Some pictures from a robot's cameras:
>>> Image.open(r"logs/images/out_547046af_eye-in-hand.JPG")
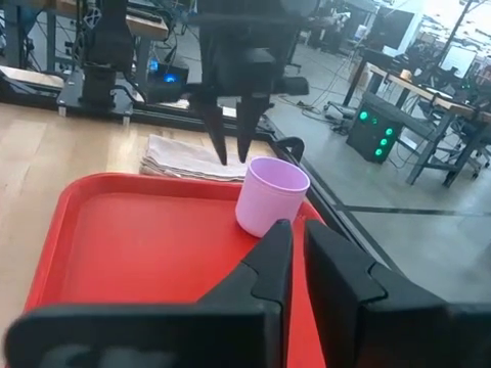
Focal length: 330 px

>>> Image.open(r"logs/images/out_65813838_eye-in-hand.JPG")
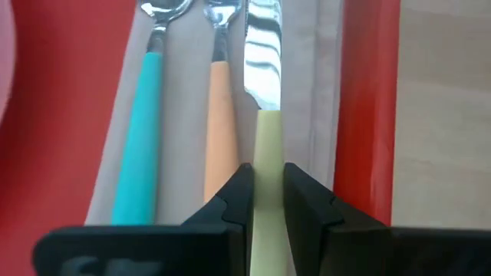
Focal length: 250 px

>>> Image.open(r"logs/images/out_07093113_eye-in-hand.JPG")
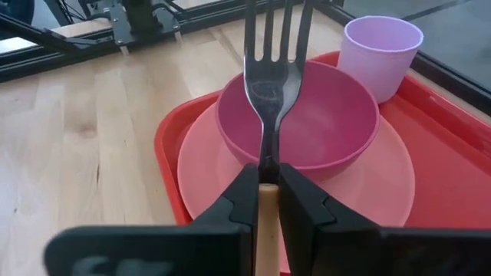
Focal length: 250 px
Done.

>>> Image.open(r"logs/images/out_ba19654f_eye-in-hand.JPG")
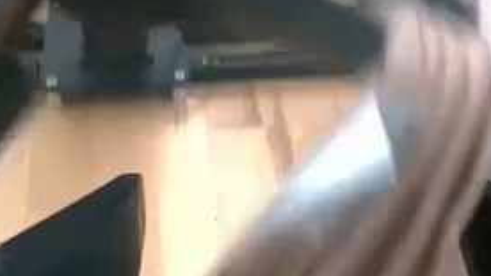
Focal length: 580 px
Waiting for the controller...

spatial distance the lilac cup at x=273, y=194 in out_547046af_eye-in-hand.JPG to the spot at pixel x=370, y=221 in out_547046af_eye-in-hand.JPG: 2.1m
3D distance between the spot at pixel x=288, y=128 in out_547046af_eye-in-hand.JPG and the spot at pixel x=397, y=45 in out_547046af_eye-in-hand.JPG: 1.5m
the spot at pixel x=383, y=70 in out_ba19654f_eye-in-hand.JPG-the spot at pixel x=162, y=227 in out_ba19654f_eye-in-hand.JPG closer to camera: the spot at pixel x=383, y=70 in out_ba19654f_eye-in-hand.JPG
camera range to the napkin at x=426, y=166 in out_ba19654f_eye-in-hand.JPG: 0.1m
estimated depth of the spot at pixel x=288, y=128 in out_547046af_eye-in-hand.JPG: 3.5m
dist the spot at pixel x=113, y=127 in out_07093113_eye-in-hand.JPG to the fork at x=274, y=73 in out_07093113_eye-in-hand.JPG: 0.3m
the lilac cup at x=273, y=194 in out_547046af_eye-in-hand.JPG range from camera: 0.4m
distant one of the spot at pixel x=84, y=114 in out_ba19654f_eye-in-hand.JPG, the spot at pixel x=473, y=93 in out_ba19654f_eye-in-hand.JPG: the spot at pixel x=84, y=114 in out_ba19654f_eye-in-hand.JPG
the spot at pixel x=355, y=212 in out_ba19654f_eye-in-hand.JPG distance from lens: 0.1m
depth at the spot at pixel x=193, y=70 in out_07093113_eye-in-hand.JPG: 0.4m
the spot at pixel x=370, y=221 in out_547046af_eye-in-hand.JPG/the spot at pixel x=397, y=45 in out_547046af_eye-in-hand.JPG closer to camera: the spot at pixel x=370, y=221 in out_547046af_eye-in-hand.JPG
